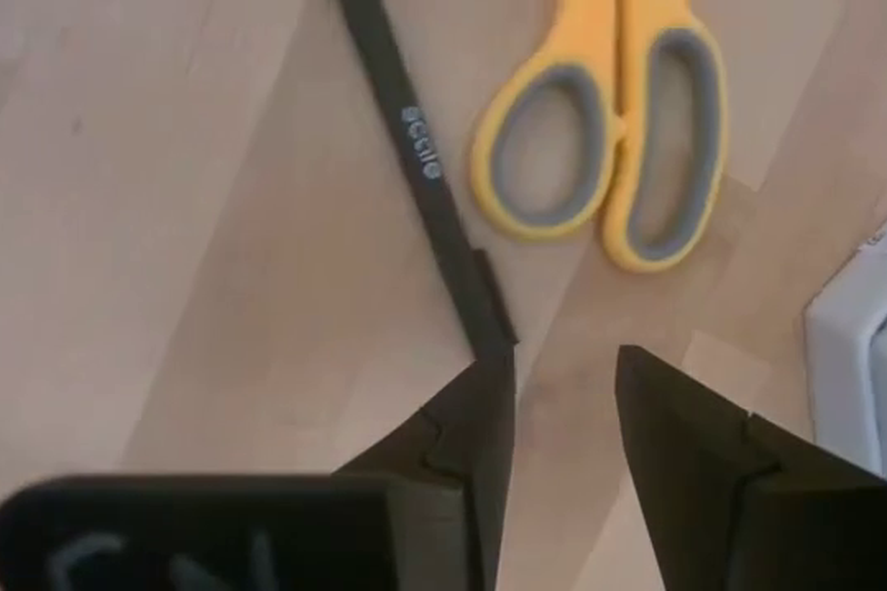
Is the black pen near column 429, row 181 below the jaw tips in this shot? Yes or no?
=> no
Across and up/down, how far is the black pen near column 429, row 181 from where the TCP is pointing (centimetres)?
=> left by 3.3; up by 3.5
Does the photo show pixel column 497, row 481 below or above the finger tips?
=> below
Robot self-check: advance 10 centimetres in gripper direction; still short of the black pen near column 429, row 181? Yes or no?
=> no
